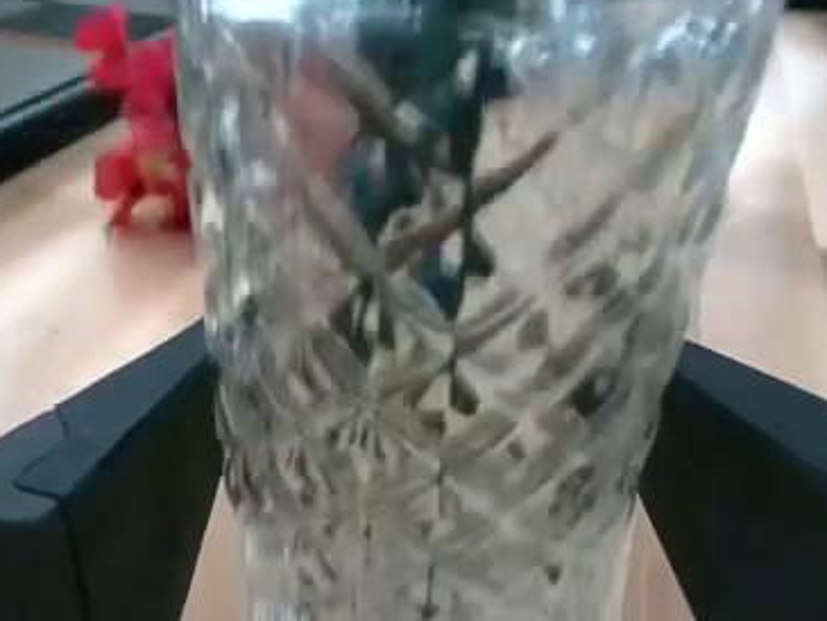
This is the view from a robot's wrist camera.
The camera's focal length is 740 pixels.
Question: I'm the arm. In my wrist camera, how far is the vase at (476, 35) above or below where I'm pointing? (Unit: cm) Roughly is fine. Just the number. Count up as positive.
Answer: 5

